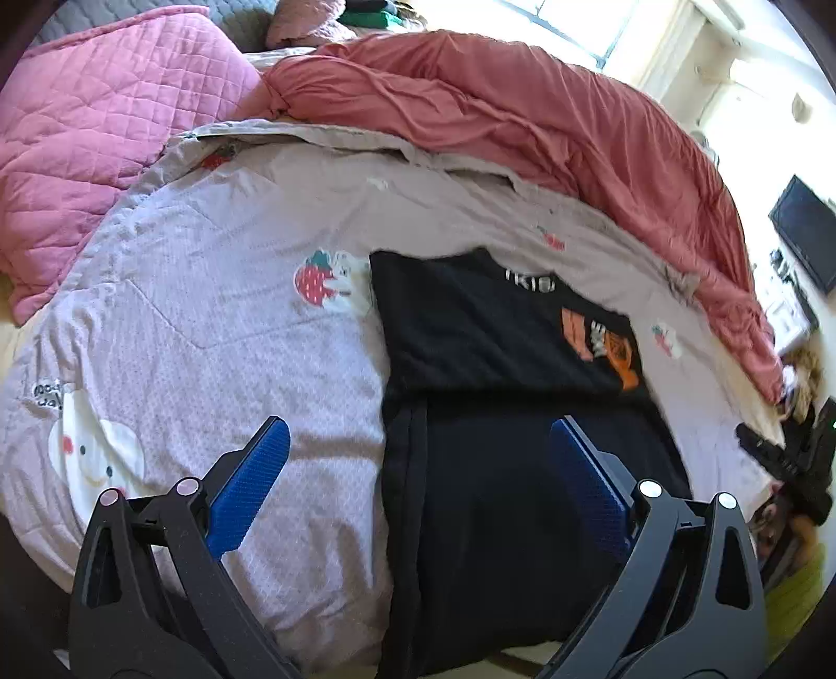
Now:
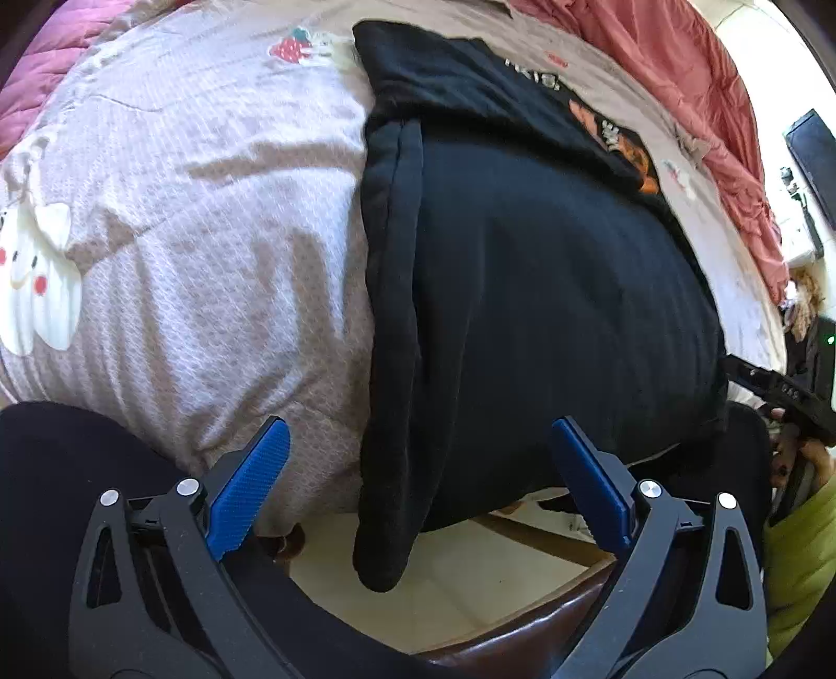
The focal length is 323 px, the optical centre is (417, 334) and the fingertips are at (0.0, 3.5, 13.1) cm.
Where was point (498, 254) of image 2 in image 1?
[478, 526]
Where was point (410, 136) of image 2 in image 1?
[418, 427]
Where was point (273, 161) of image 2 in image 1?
[314, 450]
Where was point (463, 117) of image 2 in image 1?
[461, 392]
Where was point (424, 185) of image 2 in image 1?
[427, 482]
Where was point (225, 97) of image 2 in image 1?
[262, 352]
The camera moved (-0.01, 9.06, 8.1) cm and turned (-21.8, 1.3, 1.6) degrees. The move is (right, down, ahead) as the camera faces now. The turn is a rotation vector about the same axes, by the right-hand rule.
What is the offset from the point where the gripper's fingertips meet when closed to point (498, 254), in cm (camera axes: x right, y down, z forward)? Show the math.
In image 1: (478, 526)
Lens distortion: too large to triangulate
Depth: about 15.4 cm
Right of the camera: about 4.0 cm
Down from the camera: about -4.0 cm
Offset = (right, down, depth) - fingertips = (4.0, -4.0, 15.4) - (0.0, 3.5, 13.1) = (4.0, -7.5, 2.3) cm
Is that point where the fingertips would close? no
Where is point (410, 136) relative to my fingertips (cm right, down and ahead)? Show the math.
In image 1: (418, 427)
Lens distortion: too large to triangulate
Depth: about 15.8 cm
Right of the camera: about -0.4 cm
Down from the camera: about -11.2 cm
Offset = (right, down, depth) - fingertips = (-0.4, -11.2, 15.8) - (0.0, 3.5, 13.1) = (-0.4, -14.7, 2.7) cm
Is that point where the fingertips would close? no
